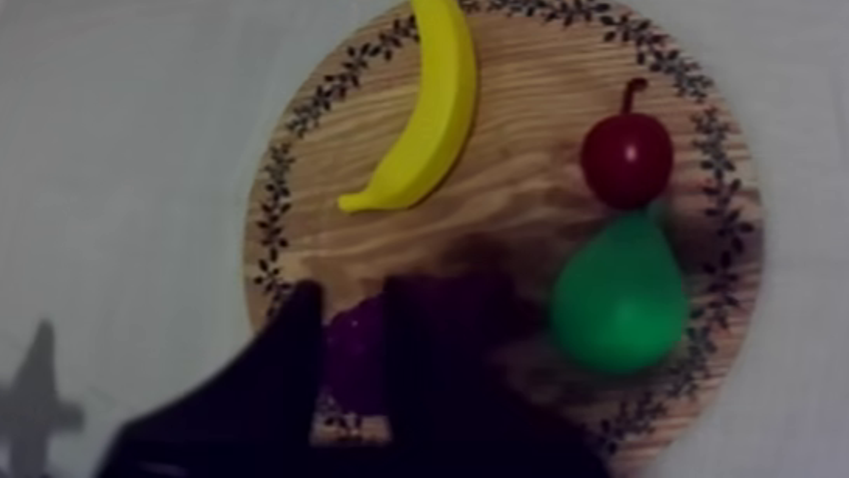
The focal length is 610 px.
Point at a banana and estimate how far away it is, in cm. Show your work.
Pixel: (417, 161)
Edges: (389, 209), (457, 4)
Span in pixels = sqrt((457 - 389)^2 + (209 - 4)^2) = 216 px
Real span ≈ 12.6 cm
Depth = focal length * real span / span in pixels = 610 * 12.6 / 216 = 35.6 cm
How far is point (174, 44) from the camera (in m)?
0.492
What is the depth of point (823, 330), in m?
0.243
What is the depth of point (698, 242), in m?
0.276
